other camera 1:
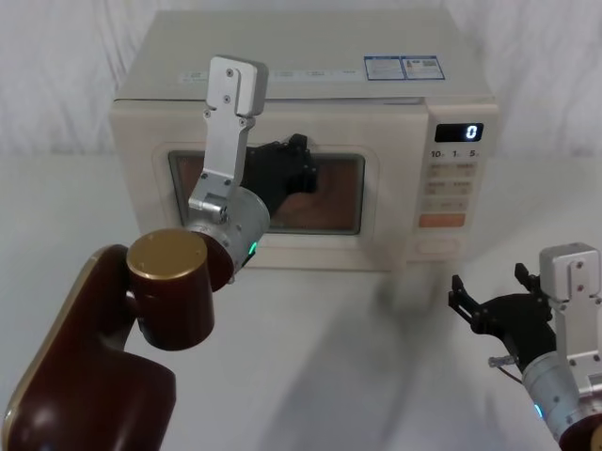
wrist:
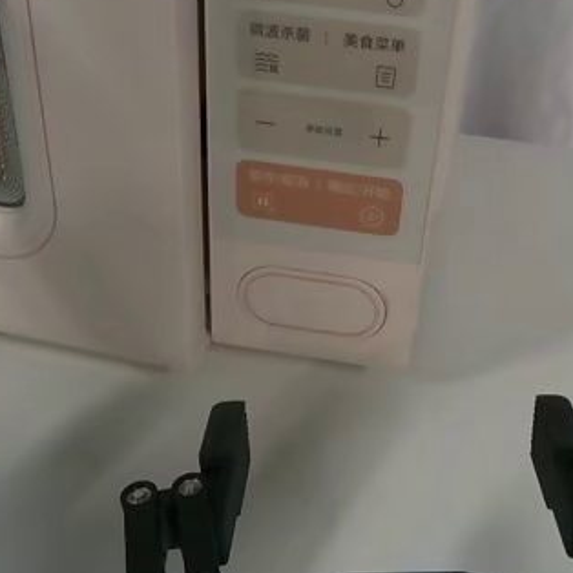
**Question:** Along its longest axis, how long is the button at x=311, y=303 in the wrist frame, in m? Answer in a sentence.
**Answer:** That's around 0.057 m.

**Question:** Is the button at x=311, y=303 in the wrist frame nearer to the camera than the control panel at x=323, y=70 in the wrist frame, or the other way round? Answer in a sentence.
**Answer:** The control panel is in front.

